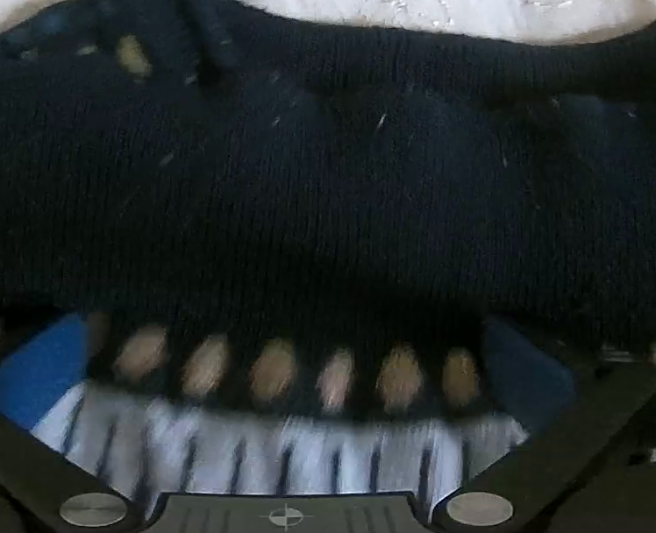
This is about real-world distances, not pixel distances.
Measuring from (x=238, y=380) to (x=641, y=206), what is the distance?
103 mm

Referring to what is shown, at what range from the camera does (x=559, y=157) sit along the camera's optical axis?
0.15m

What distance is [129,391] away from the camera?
138 millimetres

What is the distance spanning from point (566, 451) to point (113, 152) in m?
0.11

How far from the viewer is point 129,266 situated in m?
0.14

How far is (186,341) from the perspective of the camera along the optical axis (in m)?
0.14

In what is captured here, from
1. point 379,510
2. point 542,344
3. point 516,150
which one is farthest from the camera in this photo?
point 516,150

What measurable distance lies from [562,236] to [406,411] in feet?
0.17

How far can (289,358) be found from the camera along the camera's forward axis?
0.14 m

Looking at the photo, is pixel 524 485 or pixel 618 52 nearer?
pixel 524 485

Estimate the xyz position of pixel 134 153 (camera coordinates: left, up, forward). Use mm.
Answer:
(44, 25, 142)

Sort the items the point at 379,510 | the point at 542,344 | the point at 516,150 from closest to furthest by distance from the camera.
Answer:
1. the point at 379,510
2. the point at 542,344
3. the point at 516,150

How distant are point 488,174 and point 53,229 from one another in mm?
101

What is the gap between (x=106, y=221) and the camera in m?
0.14

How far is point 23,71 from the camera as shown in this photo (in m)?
0.14

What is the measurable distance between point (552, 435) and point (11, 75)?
0.14 m

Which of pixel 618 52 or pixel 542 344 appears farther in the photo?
pixel 618 52

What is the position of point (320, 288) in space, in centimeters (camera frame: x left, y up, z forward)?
(0.2, -0.5, 14.3)

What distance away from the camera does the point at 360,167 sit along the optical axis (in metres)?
0.15

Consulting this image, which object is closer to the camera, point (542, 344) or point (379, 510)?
point (379, 510)

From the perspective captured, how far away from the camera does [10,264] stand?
13.3 centimetres

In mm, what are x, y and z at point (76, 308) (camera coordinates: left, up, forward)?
(54, -10, 135)

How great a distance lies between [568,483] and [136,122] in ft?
0.39
